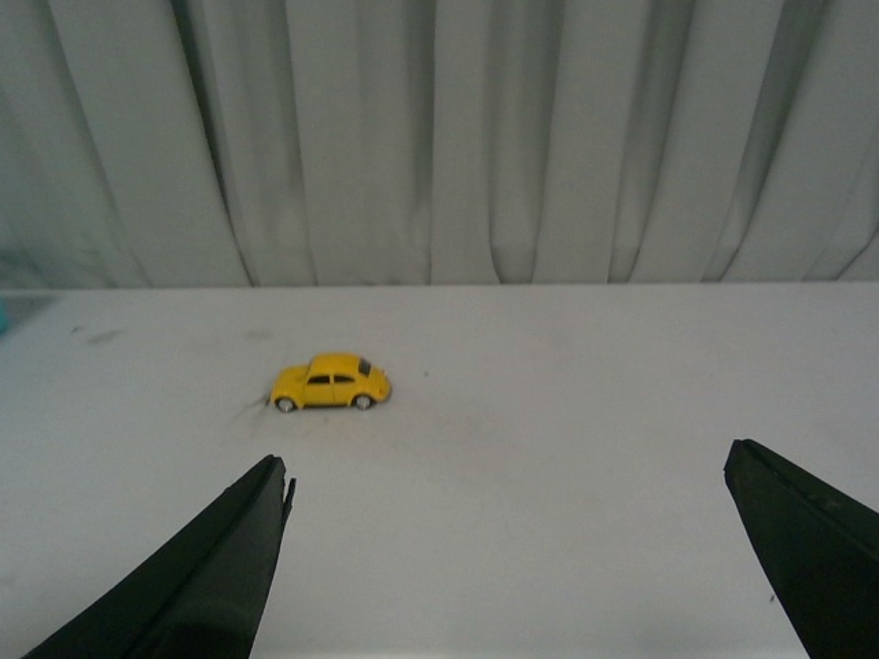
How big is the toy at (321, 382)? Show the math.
Physical span ~ 10.6 cm
Edge pixels: (274, 384), (388, 380)
Apparent span = sqrt((388 - 274)**2 + (384 - 380)**2) = 114 px
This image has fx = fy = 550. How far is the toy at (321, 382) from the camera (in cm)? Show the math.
Distance from the camera = focal length * physical span / apparent span = 550 * 10.6 / 114 = 51.1 cm
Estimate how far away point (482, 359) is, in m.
0.592
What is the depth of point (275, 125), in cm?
58.3
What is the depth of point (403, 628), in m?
0.339
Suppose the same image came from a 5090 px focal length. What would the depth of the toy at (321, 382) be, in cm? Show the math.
Distance from the camera = focal length * physical span / apparent span = 5090 * 10.6 / 114 = 473.3 cm
